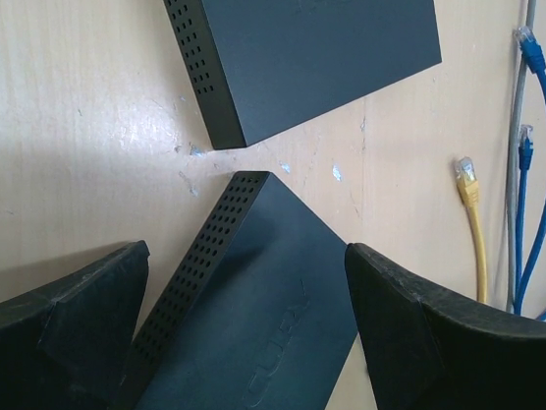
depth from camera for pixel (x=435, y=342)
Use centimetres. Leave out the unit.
7.7
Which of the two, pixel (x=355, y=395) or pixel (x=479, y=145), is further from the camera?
pixel (x=479, y=145)
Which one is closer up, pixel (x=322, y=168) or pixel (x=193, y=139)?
pixel (x=193, y=139)
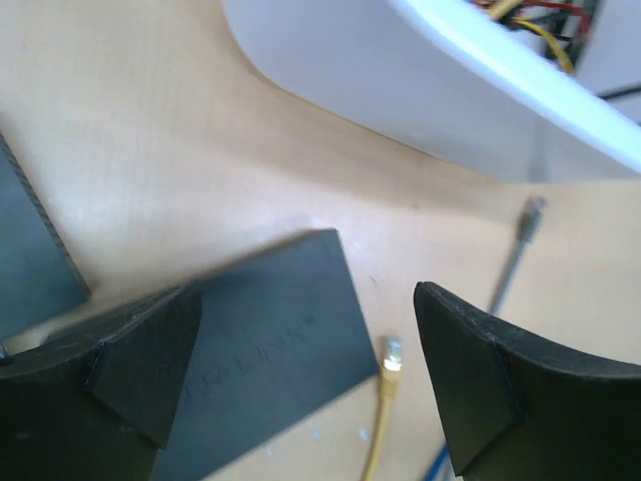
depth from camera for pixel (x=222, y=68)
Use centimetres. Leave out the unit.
22.3
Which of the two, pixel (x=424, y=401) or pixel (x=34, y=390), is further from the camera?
pixel (x=424, y=401)
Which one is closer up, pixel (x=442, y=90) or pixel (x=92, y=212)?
pixel (x=442, y=90)
